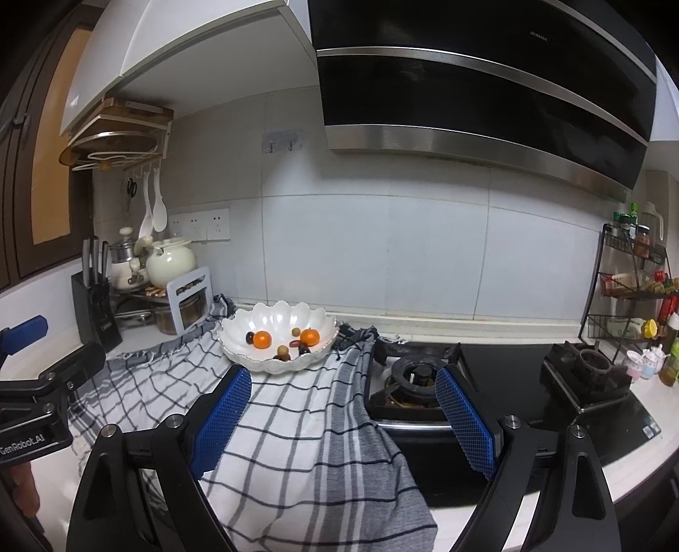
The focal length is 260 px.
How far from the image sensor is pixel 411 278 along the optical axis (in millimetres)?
657

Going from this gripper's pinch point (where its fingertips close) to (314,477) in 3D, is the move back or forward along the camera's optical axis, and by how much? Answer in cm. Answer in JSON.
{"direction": "forward", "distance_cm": 15.2}

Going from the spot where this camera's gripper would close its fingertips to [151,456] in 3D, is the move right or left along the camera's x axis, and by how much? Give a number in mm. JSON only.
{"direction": "left", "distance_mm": 62}

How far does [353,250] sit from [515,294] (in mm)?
471

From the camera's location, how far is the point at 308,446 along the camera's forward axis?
1.139 feet

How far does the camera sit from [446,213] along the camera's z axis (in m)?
0.587

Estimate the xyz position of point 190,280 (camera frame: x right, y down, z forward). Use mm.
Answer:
(-418, -31, 627)

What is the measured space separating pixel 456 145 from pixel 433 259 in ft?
0.953

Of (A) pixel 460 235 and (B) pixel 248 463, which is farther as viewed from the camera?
(A) pixel 460 235

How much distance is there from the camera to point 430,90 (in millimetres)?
373

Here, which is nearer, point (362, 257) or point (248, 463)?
point (248, 463)

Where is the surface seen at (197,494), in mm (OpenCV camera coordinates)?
(-38, 52, 44)

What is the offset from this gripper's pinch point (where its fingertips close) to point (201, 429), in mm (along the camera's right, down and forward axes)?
(-48, 9, -60)

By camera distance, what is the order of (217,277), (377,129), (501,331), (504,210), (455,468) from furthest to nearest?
(217,277)
(501,331)
(504,210)
(377,129)
(455,468)

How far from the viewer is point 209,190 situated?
65.5cm

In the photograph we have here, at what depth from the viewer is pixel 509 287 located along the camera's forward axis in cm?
61.8

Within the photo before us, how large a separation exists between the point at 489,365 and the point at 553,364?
17.6 cm

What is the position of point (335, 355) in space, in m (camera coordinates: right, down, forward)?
(-0.019, 0.146, 0.591)

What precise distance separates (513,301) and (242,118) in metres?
0.917

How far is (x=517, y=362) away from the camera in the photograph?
52.3 centimetres

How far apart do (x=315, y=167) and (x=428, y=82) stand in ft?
1.127

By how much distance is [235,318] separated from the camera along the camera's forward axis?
62.3 cm

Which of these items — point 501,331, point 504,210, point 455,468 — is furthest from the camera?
point 501,331

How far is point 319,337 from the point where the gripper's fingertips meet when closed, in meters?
0.494

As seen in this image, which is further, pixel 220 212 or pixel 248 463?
pixel 220 212

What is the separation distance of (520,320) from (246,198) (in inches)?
33.74

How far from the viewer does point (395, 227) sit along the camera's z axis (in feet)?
2.032
